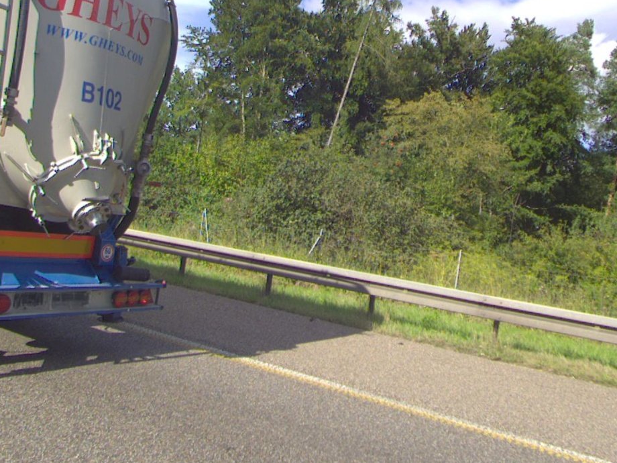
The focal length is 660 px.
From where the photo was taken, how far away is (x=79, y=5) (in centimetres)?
483

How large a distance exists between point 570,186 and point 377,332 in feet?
214

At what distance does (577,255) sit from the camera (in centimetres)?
1630

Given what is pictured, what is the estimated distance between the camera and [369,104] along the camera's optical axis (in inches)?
3063

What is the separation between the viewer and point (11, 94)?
475 centimetres

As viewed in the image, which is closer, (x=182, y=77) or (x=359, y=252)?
(x=182, y=77)

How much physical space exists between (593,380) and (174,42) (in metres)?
6.10

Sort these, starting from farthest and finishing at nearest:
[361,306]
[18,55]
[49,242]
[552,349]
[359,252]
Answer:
1. [359,252]
2. [361,306]
3. [552,349]
4. [49,242]
5. [18,55]

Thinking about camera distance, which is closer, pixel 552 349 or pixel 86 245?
pixel 86 245

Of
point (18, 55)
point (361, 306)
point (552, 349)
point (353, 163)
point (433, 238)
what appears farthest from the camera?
point (353, 163)

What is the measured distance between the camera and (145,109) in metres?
5.48

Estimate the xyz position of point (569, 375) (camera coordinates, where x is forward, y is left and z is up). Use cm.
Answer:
(806, -319, -168)

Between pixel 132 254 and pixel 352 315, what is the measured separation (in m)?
4.85

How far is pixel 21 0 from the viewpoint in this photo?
4618 millimetres

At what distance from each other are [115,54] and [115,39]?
199 mm

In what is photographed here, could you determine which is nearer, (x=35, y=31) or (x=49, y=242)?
(x=35, y=31)

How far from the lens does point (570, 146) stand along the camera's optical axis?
55.2 metres

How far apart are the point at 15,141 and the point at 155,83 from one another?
127 cm

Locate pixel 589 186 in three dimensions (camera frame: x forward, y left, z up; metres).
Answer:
(68.82, -29.45, 4.52)

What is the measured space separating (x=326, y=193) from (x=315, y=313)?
9220mm

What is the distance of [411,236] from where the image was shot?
1822 centimetres

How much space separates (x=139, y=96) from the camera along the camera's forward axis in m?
5.37

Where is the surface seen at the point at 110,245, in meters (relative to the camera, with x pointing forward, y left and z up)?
(5.96, 1.77, -0.11)
